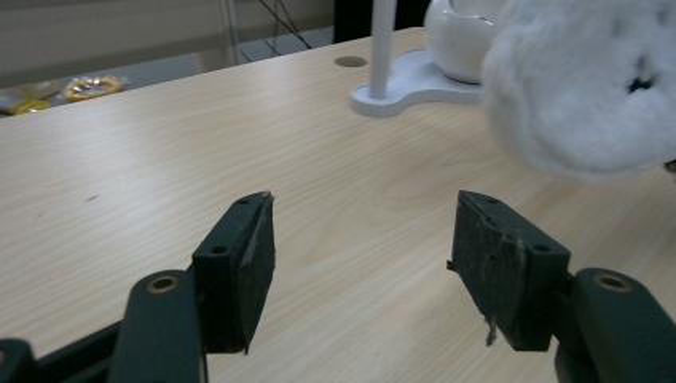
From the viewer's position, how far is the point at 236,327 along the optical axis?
0.069m

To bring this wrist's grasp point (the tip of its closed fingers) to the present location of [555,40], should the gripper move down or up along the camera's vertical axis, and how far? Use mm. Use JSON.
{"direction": "up", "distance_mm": 76}

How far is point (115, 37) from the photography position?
1341 mm

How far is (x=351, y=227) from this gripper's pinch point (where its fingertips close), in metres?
0.129

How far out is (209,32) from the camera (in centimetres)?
151.8

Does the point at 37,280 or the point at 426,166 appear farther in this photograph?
the point at 426,166

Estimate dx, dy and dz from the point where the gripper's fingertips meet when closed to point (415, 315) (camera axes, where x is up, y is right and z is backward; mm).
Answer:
(-60, 33, -76)

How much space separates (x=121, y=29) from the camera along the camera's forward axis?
4.399ft

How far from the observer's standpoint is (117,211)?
0.820ft

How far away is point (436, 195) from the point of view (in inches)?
10.64

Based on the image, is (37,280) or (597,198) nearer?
(37,280)

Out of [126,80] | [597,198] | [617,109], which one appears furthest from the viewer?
[126,80]

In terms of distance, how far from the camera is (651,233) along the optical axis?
9.56 inches

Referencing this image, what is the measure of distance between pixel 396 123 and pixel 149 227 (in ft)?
0.806

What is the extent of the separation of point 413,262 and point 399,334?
0.165 ft

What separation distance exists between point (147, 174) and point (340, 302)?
0.199 m

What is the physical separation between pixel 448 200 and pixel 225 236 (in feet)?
0.728

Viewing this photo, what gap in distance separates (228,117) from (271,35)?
4.781ft

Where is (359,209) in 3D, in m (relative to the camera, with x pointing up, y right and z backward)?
(-0.013, 0.016, -0.257)

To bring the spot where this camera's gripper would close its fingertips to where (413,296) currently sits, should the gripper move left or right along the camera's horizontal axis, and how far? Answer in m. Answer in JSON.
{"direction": "right", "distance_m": 0.034}

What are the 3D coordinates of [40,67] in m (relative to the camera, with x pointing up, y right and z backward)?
(0.458, -1.101, -1.271)

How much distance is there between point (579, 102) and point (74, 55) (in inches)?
65.59

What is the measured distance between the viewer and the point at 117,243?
0.227 meters

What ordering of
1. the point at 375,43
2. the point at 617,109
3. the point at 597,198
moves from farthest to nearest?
the point at 375,43 > the point at 597,198 > the point at 617,109

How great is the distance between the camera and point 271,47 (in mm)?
2148

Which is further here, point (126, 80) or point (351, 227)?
point (126, 80)

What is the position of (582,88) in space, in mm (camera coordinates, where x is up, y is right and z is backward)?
(49, 116, -163)
